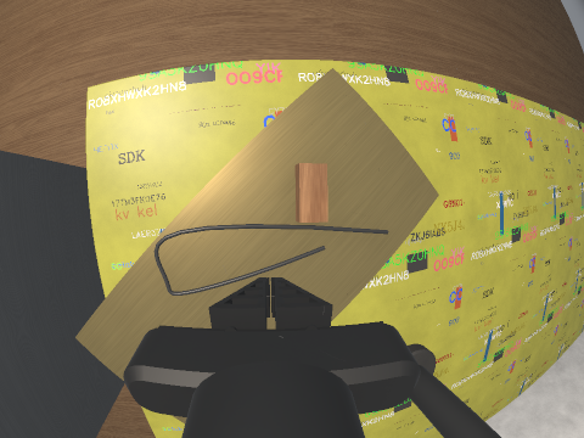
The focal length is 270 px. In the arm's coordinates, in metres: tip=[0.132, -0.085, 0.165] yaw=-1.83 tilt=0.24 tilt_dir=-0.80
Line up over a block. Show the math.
Block: at (312, 192)
Spot straight below the gripper: (255, 252)
Gap right in the picture ≈ 0.055 m
Gap up in the picture ≈ 0.060 m
Picture right, in the arm's axes = (cos(yaw), sin(yaw)) = (cos(-1.83), sin(-1.83)) = (-0.256, -0.967)
Picture up, in the arm's axes = (-sin(yaw), cos(yaw)) = (0.967, -0.256)
Move = gap right × picture right + gap up × picture up = 0.055 × (-0.256, -0.967) + 0.060 × (0.967, -0.256) = (0.044, -0.069) m
Goal = tip + move = (0.132, -0.085) + (0.044, -0.069) = (0.176, -0.154) m
Distance to move = √(0.044² + (-0.069)²) = 0.082 m
Lined up before moving (within 0.02 m)? 0.082 ≥ 0.02, so no
